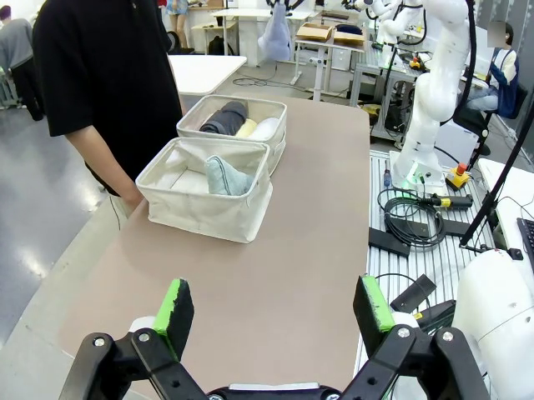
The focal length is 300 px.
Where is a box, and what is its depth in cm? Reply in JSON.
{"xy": [239, 220], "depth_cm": 63.5}
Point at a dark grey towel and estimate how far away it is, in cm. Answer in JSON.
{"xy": [227, 121], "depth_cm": 81.8}
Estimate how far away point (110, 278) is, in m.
0.602
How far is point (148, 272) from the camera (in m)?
0.619
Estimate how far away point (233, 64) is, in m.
1.597
